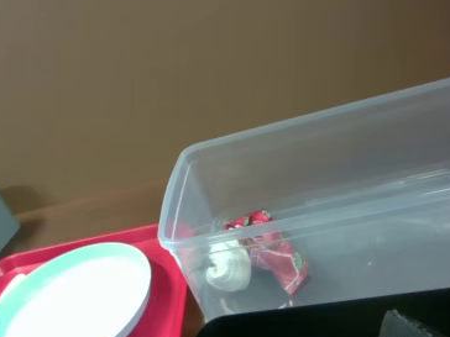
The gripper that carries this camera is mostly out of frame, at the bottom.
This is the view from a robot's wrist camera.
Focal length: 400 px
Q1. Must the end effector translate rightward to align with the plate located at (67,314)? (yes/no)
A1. no

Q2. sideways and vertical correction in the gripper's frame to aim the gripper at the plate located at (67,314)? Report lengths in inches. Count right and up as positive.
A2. [-4.9, -8.9]

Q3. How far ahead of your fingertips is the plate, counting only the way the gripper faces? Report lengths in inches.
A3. 9.7

